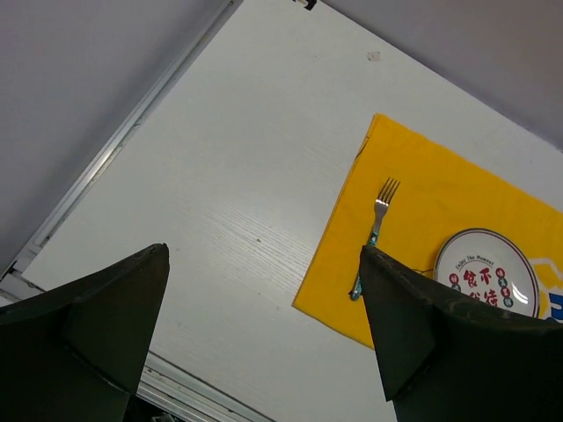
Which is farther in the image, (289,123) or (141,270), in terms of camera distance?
(289,123)

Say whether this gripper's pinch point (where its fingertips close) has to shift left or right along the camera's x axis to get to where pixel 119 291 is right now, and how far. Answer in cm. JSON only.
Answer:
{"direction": "left", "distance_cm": 4.2}

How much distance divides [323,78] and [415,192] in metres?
0.267

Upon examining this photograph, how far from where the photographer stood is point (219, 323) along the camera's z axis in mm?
487

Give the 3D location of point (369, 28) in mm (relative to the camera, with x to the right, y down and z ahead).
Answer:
(190, -375, 692)

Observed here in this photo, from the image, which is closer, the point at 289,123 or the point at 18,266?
the point at 18,266

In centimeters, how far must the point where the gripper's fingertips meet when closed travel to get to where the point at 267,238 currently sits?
38.4

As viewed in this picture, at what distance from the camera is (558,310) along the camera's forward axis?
0.600 metres

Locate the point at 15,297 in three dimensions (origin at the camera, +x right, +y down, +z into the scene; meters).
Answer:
(-0.341, 0.109, 0.448)

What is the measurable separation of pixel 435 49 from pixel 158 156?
0.559 meters

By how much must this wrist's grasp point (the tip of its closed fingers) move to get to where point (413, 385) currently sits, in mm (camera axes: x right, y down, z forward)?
(42, 28, -59)

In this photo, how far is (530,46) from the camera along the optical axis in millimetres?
585

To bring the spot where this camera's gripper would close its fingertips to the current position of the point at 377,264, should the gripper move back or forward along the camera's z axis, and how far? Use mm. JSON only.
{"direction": "back", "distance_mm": 28}

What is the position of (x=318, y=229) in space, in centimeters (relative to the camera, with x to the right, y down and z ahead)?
(7.0, 2.5, 55.3)

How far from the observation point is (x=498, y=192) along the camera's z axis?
0.644 meters

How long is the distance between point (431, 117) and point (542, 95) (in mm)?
209

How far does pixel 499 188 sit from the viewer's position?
0.646 m

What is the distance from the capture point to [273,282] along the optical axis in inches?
20.36

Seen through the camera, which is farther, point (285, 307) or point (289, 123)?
point (289, 123)

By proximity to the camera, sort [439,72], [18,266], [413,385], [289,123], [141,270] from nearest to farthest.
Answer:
[413,385] → [141,270] → [18,266] → [289,123] → [439,72]

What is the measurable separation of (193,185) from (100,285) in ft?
1.471

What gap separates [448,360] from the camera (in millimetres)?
73

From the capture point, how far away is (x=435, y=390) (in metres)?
0.079

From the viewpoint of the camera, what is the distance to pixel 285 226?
1.785 ft

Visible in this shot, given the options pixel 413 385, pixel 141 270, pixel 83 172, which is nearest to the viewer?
pixel 413 385

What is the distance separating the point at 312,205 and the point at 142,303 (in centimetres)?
45.6

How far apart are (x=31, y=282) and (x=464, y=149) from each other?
0.747m
